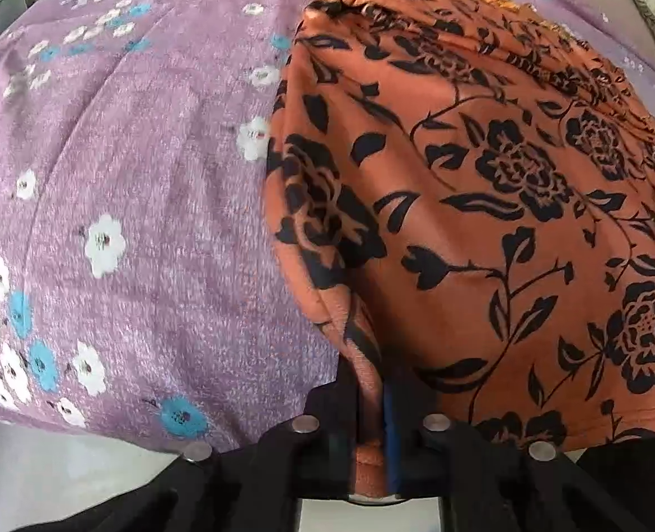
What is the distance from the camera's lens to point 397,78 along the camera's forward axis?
7.35 inches

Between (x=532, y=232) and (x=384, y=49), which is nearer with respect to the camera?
(x=532, y=232)

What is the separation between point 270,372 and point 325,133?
11.4cm

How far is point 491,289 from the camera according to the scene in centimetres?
15.0

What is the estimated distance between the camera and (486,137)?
0.602 feet

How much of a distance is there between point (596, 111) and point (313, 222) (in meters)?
0.311

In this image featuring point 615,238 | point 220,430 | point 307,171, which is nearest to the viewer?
point 220,430

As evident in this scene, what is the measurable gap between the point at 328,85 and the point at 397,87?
44 millimetres

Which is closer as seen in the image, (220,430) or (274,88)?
(220,430)

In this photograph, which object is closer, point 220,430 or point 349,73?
point 220,430

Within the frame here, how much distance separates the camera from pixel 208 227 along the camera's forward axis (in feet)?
0.465

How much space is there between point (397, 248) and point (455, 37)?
20.4 centimetres

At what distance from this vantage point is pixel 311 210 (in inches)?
5.43

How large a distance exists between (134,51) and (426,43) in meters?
0.218

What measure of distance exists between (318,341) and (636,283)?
0.704ft

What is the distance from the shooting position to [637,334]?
152 millimetres

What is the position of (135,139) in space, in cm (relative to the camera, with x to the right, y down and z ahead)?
(-10.3, -6.5, 15.3)

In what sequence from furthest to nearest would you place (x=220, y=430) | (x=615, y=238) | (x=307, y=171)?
(x=615, y=238) > (x=307, y=171) > (x=220, y=430)

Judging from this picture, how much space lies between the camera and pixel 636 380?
0.141 metres

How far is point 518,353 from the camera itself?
0.466 feet

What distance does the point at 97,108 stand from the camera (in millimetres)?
157

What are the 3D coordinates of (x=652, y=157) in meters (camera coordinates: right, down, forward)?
(0.349, -0.121, 0.234)

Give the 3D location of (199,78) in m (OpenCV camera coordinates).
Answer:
(-0.080, -0.112, 0.176)
